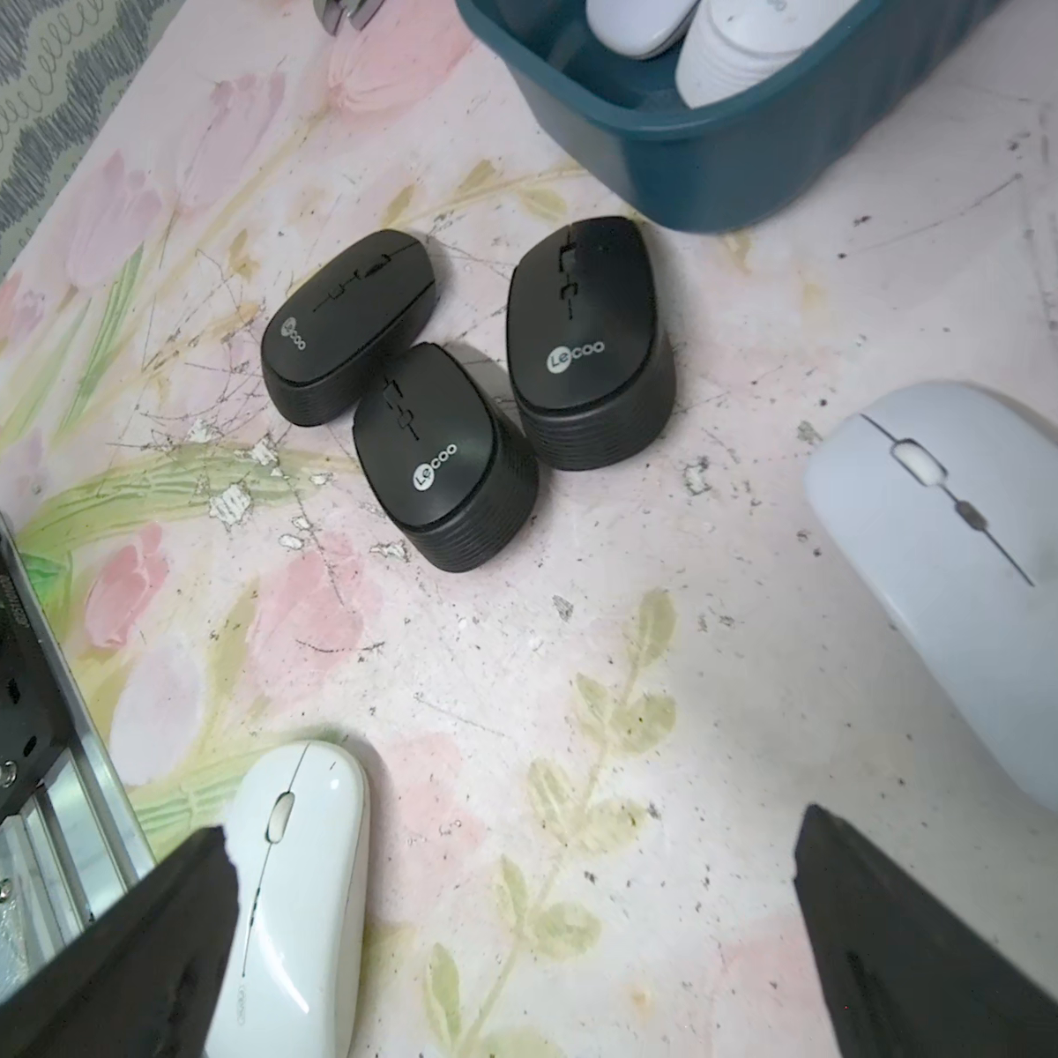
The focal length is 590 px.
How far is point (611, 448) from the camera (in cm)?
20.5
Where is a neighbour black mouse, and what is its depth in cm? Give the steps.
Location: (445, 457)
Edges: (382, 508), (495, 410)
Size in the image = sqrt((495 - 382)^2 + (508 - 410)^2) = 150 px
Real size: about 5.4 cm
Distance from the camera = focal length * real size / size in the image = 590 * 5.4 / 150 = 21.2 cm
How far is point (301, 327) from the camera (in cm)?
26.4
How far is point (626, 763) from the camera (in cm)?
19.5
